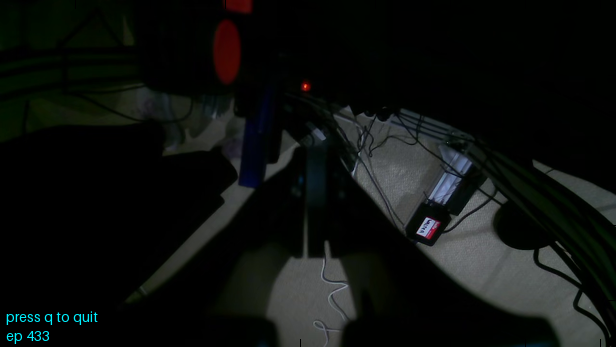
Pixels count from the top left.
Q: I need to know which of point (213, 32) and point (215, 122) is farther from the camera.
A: point (215, 122)
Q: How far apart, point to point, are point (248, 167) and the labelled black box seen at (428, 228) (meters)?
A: 0.861
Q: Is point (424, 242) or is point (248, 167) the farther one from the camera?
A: point (424, 242)
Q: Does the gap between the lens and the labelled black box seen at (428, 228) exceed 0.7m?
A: yep
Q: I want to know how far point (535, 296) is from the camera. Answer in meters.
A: 1.038
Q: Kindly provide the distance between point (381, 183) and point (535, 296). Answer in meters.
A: 0.804
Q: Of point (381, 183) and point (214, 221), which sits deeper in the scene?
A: point (214, 221)
